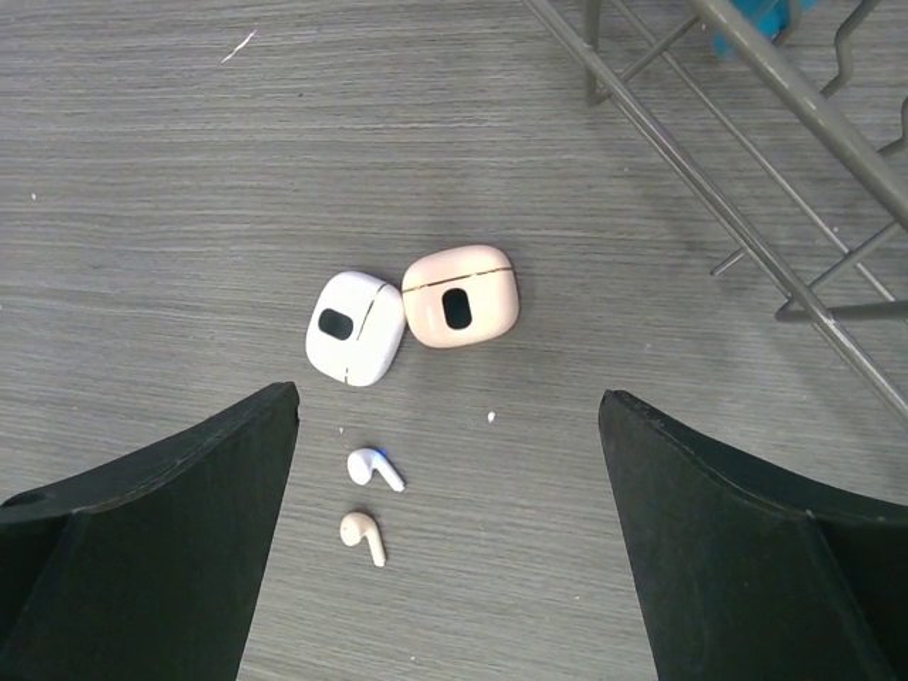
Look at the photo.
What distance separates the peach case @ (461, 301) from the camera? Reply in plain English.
Measured from the camera, the peach case @ (461, 301) is 0.251 meters away.
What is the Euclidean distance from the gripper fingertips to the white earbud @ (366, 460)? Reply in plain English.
The distance separating the white earbud @ (366, 460) from the fingertips is 0.142 meters.
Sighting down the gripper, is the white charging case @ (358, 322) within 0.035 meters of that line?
no
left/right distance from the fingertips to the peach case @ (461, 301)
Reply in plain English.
To line the gripper up with the peach case @ (461, 301), it needs to move 0.005 meters right.
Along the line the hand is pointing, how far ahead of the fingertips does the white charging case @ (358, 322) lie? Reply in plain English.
Measured along the approach axis, the fingertips are short of the white charging case @ (358, 322) by 0.092 meters.
